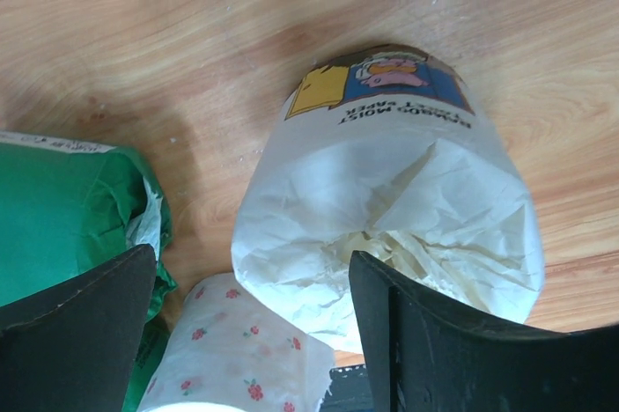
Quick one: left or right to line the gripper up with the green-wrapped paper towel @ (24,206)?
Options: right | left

left

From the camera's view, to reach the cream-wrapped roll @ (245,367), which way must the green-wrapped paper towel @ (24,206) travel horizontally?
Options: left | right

right

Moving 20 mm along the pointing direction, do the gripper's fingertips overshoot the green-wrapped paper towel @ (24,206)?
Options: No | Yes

No

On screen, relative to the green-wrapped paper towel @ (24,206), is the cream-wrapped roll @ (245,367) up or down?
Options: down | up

down

